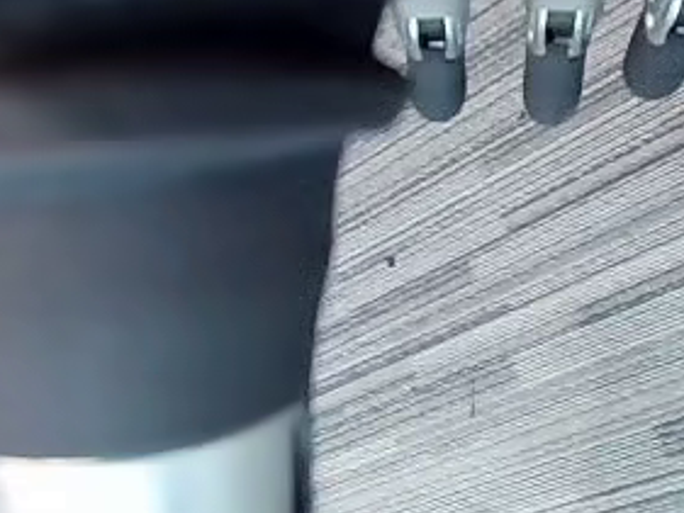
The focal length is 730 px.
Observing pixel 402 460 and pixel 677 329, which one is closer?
pixel 677 329

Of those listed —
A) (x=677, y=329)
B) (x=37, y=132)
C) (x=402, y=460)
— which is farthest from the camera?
(x=402, y=460)

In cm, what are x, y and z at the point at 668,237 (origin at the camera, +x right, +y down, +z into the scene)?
(24.4, -1.5, 52.3)

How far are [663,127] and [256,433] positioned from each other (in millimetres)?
538

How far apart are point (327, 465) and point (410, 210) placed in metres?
0.260

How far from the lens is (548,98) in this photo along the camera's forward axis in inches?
6.63

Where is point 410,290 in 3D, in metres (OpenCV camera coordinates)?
(0.062, 0.031, 0.657)

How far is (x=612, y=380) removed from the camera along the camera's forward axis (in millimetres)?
547

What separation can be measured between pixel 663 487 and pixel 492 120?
325 millimetres

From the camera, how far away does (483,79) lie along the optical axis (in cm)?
61.6

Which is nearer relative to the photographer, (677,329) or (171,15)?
(171,15)

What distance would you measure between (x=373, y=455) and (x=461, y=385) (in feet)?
0.381

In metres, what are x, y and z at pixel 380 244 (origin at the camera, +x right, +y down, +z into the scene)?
(0.037, -0.011, 0.676)

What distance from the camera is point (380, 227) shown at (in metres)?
0.676

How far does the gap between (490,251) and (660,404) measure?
7.30 inches

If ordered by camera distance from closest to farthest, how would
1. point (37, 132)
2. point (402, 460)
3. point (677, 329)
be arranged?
point (37, 132)
point (677, 329)
point (402, 460)

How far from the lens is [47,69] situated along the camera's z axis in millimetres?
46

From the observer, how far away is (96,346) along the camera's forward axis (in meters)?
0.054

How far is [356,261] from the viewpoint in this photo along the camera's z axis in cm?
69.1

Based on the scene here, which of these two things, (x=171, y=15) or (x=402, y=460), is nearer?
(x=171, y=15)

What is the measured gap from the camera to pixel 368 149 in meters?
0.686

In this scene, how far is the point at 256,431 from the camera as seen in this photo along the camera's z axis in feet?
0.204
